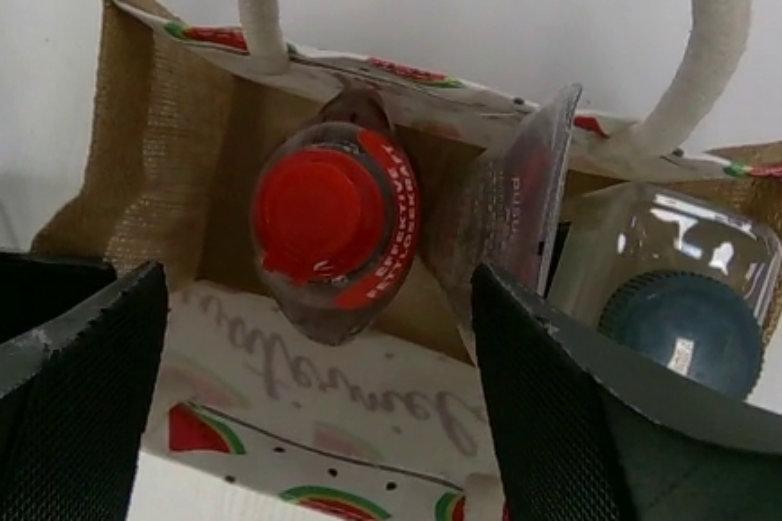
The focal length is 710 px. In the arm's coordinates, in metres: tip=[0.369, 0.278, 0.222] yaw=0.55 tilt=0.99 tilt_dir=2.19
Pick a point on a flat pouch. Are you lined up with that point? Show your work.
Flat pouch: at (523, 197)
Going straight down, the gripper lands at: (315, 271)
Error right in the image ≈ 0.047 m
Error up in the image ≈ 0.018 m
Image right, in the arm's axes = (cos(yaw), sin(yaw)) = (cos(0.55), sin(0.55)) = (0.853, 0.523)
Image up, in the arm's axes = (-sin(yaw), cos(yaw)) = (-0.523, 0.853)
Move = error right × image right + error up × image up = 0.047 × (0.853, 0.523) + 0.018 × (-0.523, 0.853) = (0.031, 0.040) m
New position = tip + move = (0.369, 0.278) + (0.031, 0.040) = (0.400, 0.318) m
Distance to move = √(0.031² + 0.040²) = 0.051 m
Lined up (within 0.02 m)? 0.051 ≥ 0.02, so no
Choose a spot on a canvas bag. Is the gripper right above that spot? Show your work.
Canvas bag: at (179, 134)
Going straight down, the gripper lands at: (315, 271)
Error right in the image ≈ -0.062 m
Error up in the image ≈ 0.048 m
Image right, in the arm's axes = (cos(yaw), sin(yaw)) = (cos(0.55), sin(0.55)) = (0.853, 0.523)
Image up, in the arm's axes = (-sin(yaw), cos(yaw)) = (-0.523, 0.853)
Move = error right × image right + error up × image up = -0.062 × (0.853, 0.523) + 0.048 × (-0.523, 0.853) = (-0.078, 0.009) m
New position = tip + move = (0.369, 0.278) + (-0.078, 0.009) = (0.291, 0.287) m
Distance to move = √((-0.078)² + 0.009²) = 0.079 m
Lined up (within 0.02 m)? 0.079 ≥ 0.02, so no
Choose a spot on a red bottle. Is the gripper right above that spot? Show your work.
Red bottle: at (318, 215)
Going straight down, the gripper lands at: (315, 271)
Error right in the image ≈ 0.001 m
Error up in the image ≈ 0.012 m
Image right, in the arm's axes = (cos(yaw), sin(yaw)) = (cos(0.55), sin(0.55)) = (0.853, 0.523)
Image up, in the arm's axes = (-sin(yaw), cos(yaw)) = (-0.523, 0.853)
Move = error right × image right + error up × image up = 0.001 × (0.853, 0.523) + 0.012 × (-0.523, 0.853) = (-0.005, 0.011) m
New position = tip + move = (0.369, 0.278) + (-0.005, 0.011) = (0.364, 0.289) m
Distance to move = √((-0.005)² + 0.011²) = 0.012 m
Lined up (within 0.02 m)? 0.012 < 0.02, so yes
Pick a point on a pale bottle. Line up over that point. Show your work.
Pale bottle: at (685, 325)
Going straight down, the gripper lands at: (315, 271)
Error right in the image ≈ 0.083 m
Error up in the image ≈ -0.011 m
Image right, in the arm's axes = (cos(yaw), sin(yaw)) = (cos(0.55), sin(0.55)) = (0.853, 0.523)
Image up, in the arm's axes = (-sin(yaw), cos(yaw)) = (-0.523, 0.853)
Move = error right × image right + error up × image up = 0.083 × (0.853, 0.523) + (-0.011) × (-0.523, 0.853) = (0.077, 0.034) m
New position = tip + move = (0.369, 0.278) + (0.077, 0.034) = (0.446, 0.312) m
Distance to move = √(0.077² + 0.034²) = 0.084 m
Lined up before the move (within 0.02 m)? 0.084 ≥ 0.02, so no
